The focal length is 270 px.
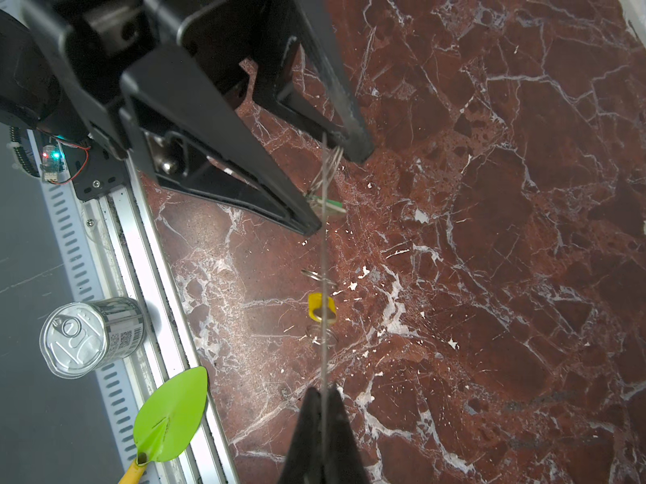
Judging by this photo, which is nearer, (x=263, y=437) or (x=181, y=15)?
(x=181, y=15)

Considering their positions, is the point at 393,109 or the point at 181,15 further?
the point at 393,109

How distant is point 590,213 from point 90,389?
68.5 centimetres

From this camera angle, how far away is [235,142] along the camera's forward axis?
0.315 ft

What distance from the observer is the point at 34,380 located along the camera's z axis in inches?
13.75

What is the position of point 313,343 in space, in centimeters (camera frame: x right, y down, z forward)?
(-1.2, 12.3, 35.1)

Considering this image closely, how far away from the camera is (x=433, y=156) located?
372 millimetres

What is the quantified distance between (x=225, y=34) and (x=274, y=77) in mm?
36

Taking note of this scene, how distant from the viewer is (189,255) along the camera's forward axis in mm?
364

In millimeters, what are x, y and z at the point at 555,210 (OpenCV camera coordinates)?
(304, -39, 362)

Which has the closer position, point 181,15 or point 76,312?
point 181,15

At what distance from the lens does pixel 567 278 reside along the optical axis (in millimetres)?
354

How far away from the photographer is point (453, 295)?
354 millimetres

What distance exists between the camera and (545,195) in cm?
36.4

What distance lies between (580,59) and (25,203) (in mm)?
787

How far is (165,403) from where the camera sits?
1.087 feet

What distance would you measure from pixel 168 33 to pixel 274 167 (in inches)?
2.08

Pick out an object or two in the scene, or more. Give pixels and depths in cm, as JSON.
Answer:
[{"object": "yellow-tagged key", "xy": [316, 307], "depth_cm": 34.4}]
